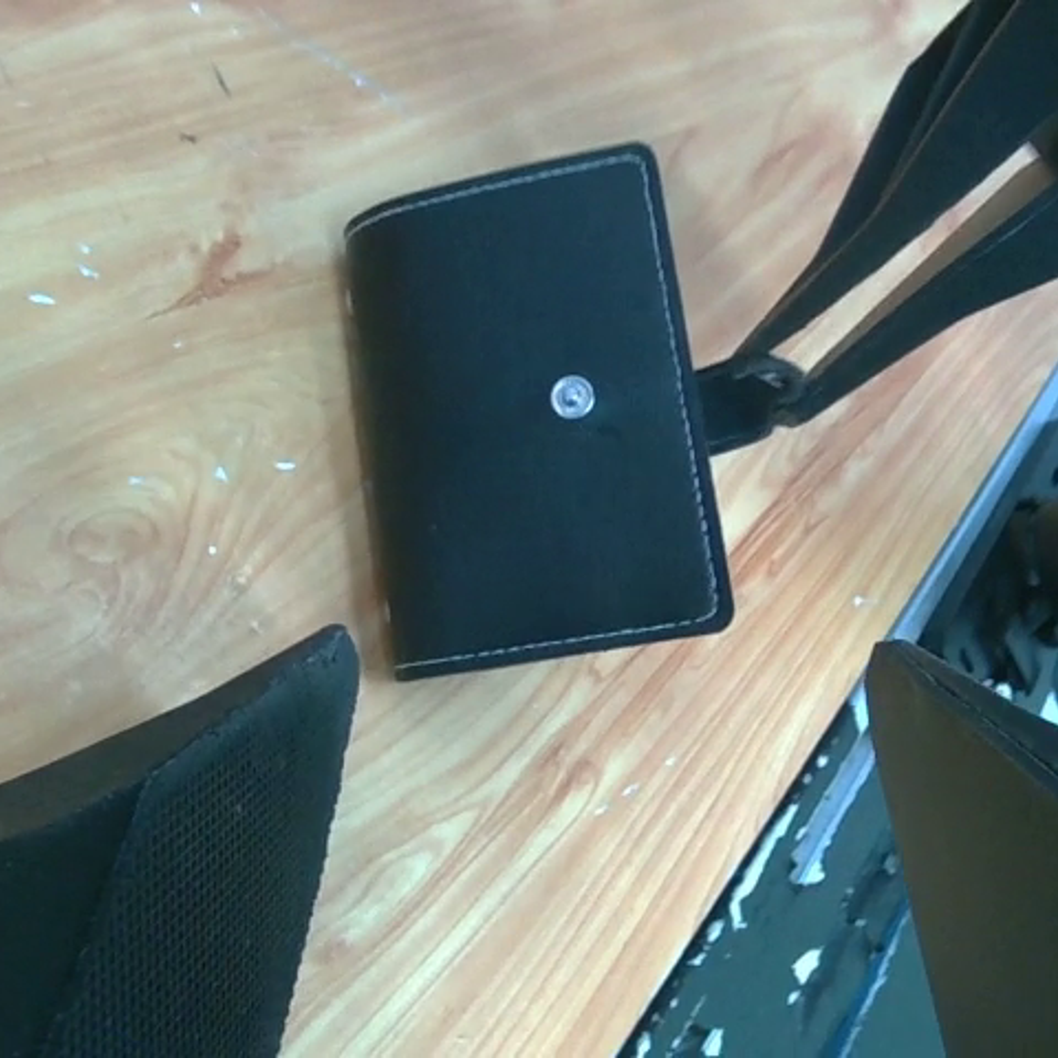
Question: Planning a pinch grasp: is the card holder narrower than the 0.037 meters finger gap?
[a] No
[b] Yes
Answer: a

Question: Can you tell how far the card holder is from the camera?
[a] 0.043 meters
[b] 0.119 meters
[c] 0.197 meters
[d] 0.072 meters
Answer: c

